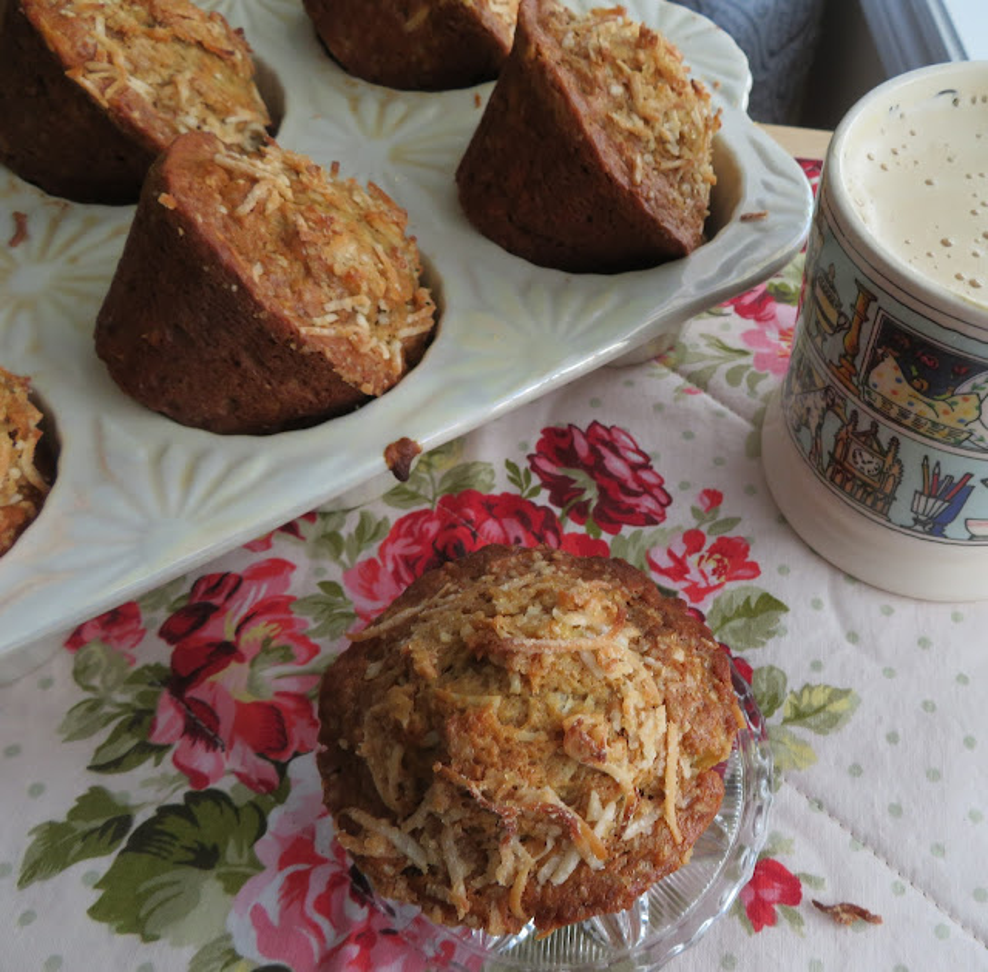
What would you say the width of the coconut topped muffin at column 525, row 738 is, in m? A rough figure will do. 0.08 m.
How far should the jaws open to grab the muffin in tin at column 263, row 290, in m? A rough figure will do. 0.07 m.
